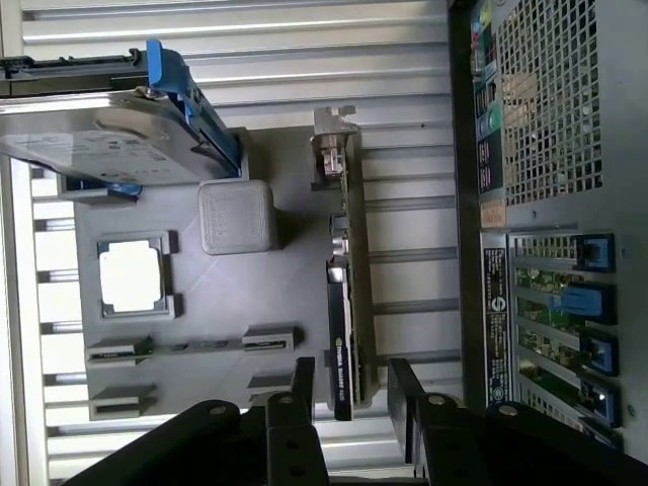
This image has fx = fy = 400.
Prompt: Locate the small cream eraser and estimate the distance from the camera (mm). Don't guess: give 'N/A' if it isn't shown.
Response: N/A

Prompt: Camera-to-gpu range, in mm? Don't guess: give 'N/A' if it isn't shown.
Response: 224 millimetres

